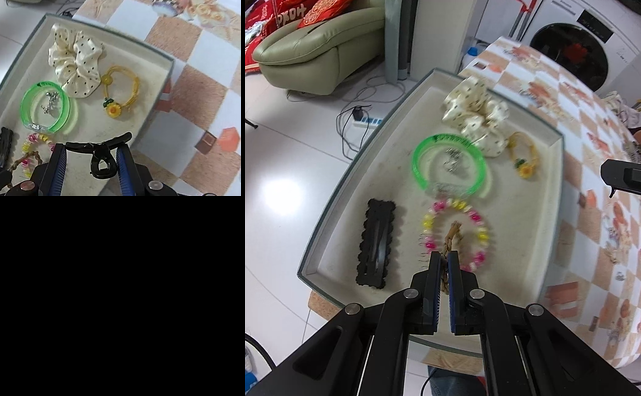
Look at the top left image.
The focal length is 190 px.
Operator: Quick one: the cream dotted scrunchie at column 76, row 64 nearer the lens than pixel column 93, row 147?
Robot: No.
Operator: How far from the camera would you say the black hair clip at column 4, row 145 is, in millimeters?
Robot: 250
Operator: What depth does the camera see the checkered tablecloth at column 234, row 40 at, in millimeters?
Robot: 233
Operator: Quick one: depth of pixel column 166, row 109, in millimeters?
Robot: 231
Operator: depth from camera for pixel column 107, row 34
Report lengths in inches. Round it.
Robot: 10
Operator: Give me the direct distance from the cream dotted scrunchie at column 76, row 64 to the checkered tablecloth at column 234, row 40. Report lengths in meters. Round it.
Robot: 0.23
